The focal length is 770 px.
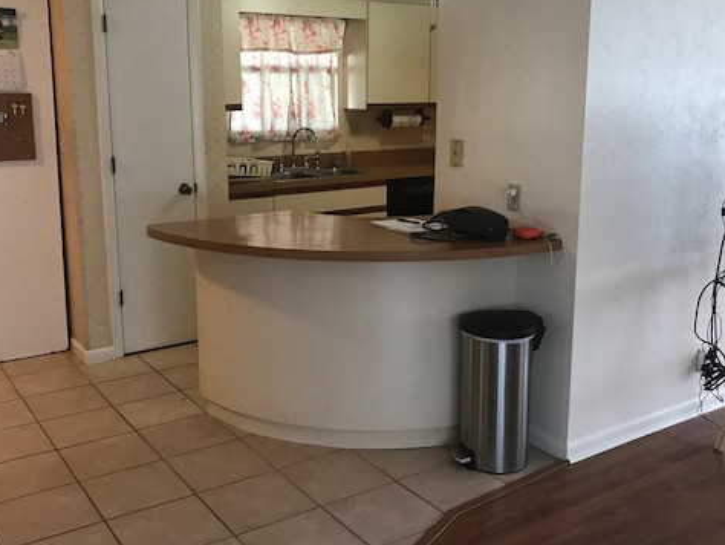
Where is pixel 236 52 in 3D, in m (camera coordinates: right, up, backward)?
(-0.83, 1.45, -5.02)

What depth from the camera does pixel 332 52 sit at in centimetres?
586

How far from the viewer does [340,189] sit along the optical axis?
5347mm

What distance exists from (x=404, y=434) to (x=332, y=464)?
0.35m

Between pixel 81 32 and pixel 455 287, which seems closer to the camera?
pixel 455 287

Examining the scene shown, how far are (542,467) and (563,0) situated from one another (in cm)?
187

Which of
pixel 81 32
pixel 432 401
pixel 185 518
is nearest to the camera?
pixel 185 518

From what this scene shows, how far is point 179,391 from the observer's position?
4024 mm

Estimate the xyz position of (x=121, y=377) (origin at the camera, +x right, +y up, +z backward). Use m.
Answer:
(-1.31, -0.57, -4.21)

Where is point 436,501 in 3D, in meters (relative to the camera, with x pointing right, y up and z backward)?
(0.28, -0.86, -2.95)

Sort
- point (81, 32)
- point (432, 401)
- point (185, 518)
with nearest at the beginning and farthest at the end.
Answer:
point (185, 518) < point (432, 401) < point (81, 32)

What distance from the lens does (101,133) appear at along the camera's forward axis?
417cm

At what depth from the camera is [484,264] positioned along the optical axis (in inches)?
131

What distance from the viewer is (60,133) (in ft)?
14.1

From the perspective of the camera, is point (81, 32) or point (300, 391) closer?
point (300, 391)

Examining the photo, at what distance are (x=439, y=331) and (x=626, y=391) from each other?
2.88ft

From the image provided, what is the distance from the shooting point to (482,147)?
3.43 m

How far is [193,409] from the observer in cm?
380

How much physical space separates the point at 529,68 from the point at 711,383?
1.77 metres

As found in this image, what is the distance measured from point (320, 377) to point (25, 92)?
235cm

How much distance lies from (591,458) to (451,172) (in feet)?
4.61

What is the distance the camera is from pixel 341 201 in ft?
17.6

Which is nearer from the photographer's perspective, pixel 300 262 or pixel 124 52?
pixel 300 262
